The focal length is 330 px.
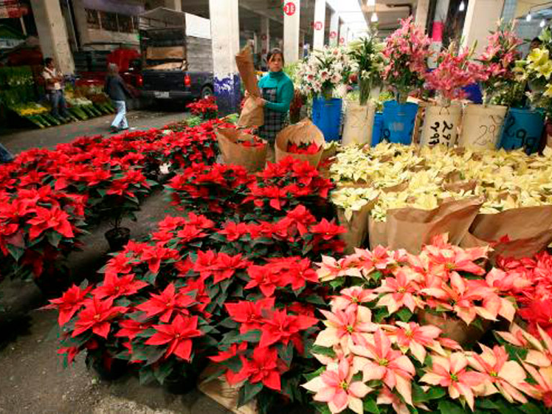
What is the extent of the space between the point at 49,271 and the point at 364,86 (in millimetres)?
3426

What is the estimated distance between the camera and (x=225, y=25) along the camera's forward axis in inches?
320

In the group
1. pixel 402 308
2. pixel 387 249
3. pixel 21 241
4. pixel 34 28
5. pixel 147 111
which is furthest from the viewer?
pixel 34 28

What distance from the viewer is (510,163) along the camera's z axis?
2.70 m

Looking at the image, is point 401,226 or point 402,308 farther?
point 401,226

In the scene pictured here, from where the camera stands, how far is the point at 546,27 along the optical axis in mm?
2714

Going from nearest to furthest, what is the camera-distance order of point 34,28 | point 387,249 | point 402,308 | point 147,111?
point 402,308 → point 387,249 → point 147,111 → point 34,28

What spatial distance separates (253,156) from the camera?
324 cm

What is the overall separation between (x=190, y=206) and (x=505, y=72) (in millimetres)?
2939

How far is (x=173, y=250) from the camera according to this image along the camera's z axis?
2.02 metres

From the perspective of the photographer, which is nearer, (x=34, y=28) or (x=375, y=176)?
(x=375, y=176)

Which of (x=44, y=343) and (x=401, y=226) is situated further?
(x=44, y=343)

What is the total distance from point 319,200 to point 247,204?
0.63m

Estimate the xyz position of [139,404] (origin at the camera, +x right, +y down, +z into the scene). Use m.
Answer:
(-0.80, 1.16, 1.90)

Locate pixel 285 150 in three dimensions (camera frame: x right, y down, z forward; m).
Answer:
(0.08, -0.52, 3.07)

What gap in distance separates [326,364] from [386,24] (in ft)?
121

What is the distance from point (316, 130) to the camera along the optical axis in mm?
3097

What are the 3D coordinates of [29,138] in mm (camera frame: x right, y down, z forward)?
(-6287, -1746, 8151)

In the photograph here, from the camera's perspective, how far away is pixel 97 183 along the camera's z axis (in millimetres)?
2714

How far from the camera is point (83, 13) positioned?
49.5ft

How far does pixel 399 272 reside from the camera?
1420 millimetres

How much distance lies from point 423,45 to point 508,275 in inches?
97.3

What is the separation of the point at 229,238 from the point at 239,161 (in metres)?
1.38
